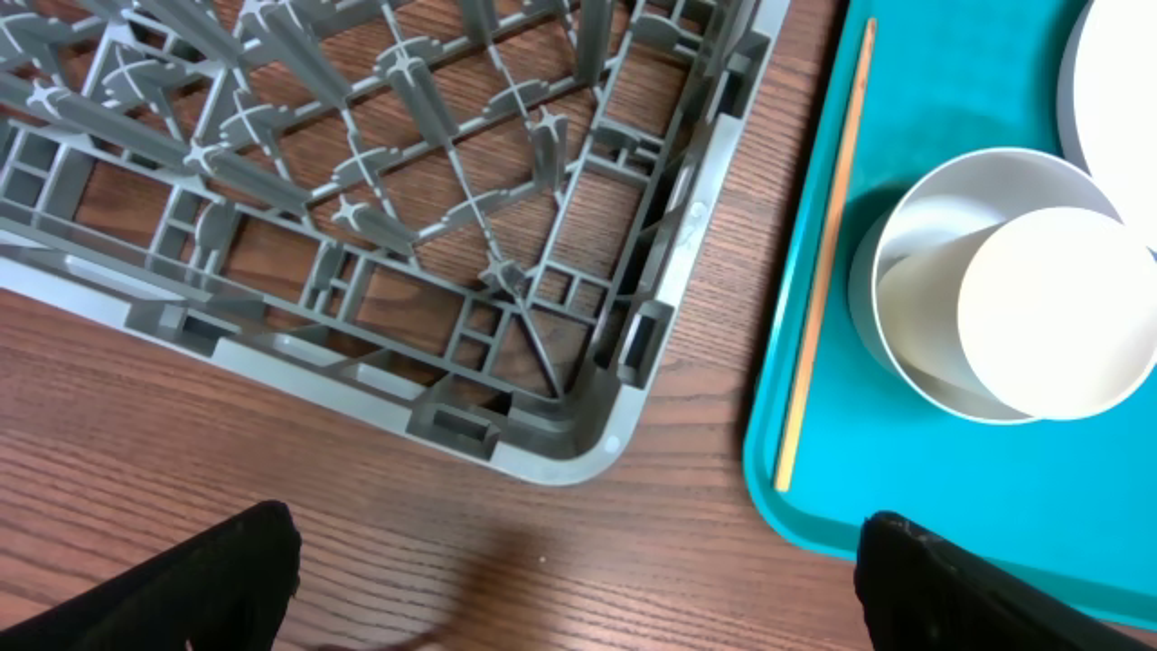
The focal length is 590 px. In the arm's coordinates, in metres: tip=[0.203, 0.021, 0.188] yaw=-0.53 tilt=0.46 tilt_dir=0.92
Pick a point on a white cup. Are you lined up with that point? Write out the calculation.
White cup: at (1018, 306)
Going straight down, the gripper lands at: (554, 396)
Error right in the picture ≈ 0.167 m
Error up in the picture ≈ 0.043 m
Picture right, in the arm's axes = (cos(yaw), sin(yaw)) = (cos(-0.53), sin(-0.53)) = (0.863, -0.506)
Picture up, in the arm's axes = (-sin(yaw), cos(yaw)) = (0.506, 0.863)
Move = error right × picture right + error up × picture up = 0.167 × (0.863, -0.506) + 0.043 × (0.506, 0.863) = (0.166, -0.047) m
New position = tip + move = (0.203, 0.021) + (0.166, -0.047) = (0.369, -0.026) m
Distance to move = √(0.166² + (-0.047)²) = 0.173 m
Lined up (within 0.02 m)? 0.173 ≥ 0.02, so no
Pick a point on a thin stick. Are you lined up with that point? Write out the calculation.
Thin stick: at (837, 199)
Going straight down, the gripper lands at: (554, 396)
Error right in the picture ≈ 0.140 m
Error up in the picture ≈ 0.099 m
Picture right, in the arm's axes = (cos(yaw), sin(yaw)) = (cos(-0.53), sin(-0.53)) = (0.863, -0.506)
Picture up, in the arm's axes = (-sin(yaw), cos(yaw)) = (0.506, 0.863)
Move = error right × picture right + error up × picture up = 0.140 × (0.863, -0.506) + 0.099 × (0.506, 0.863) = (0.171, 0.015) m
New position = tip + move = (0.203, 0.021) + (0.171, 0.015) = (0.374, 0.036) m
Distance to move = √(0.171² + 0.015²) = 0.172 m
Lined up (within 0.02 m)? 0.172 ≥ 0.02, so no
